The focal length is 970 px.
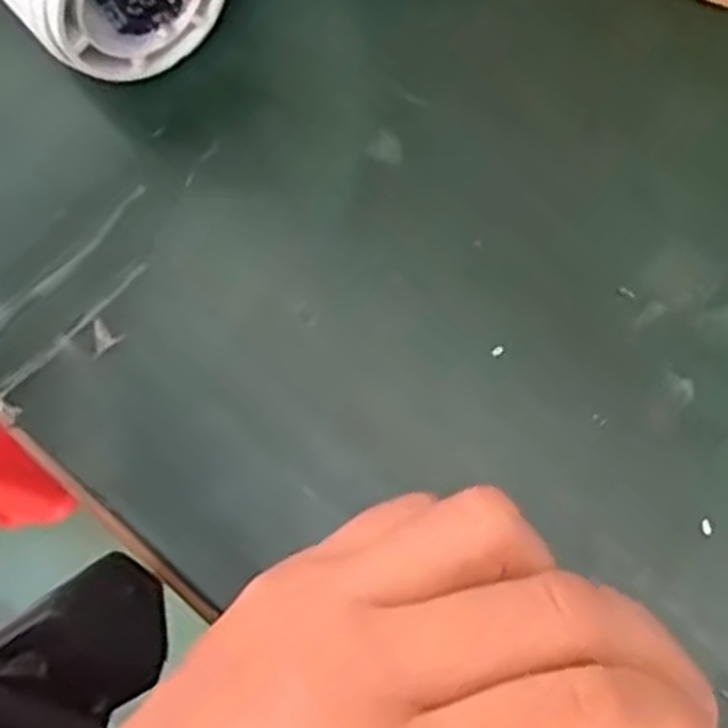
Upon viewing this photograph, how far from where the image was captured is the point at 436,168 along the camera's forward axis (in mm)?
291

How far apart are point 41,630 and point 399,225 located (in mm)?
140

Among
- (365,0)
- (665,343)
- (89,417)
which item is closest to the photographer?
(665,343)

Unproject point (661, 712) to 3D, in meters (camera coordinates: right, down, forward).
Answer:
(0.053, 0.062, 0.169)

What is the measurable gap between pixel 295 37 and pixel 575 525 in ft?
0.59

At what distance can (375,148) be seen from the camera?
0.979 ft

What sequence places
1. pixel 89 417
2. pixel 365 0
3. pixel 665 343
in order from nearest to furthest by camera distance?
pixel 665 343 → pixel 89 417 → pixel 365 0

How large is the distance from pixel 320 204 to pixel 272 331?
42 millimetres

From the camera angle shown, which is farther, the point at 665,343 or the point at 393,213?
the point at 393,213

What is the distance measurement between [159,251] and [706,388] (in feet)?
0.54

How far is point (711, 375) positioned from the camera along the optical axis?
0.25m

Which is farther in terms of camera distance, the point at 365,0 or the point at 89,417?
the point at 365,0

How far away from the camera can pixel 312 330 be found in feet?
0.93

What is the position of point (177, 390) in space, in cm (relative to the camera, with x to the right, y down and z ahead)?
(-5.1, 0.7, 28.5)

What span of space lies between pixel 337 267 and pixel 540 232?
0.197 feet

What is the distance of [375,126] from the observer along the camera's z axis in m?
0.30

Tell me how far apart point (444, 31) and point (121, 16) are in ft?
0.32

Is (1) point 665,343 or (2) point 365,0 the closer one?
(1) point 665,343

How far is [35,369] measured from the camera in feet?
0.95

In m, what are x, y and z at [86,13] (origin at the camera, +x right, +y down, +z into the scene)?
(-0.076, -0.099, 0.285)

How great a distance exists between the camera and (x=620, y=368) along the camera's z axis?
0.26 m

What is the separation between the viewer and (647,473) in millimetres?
251

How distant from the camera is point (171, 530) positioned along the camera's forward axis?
0.27m
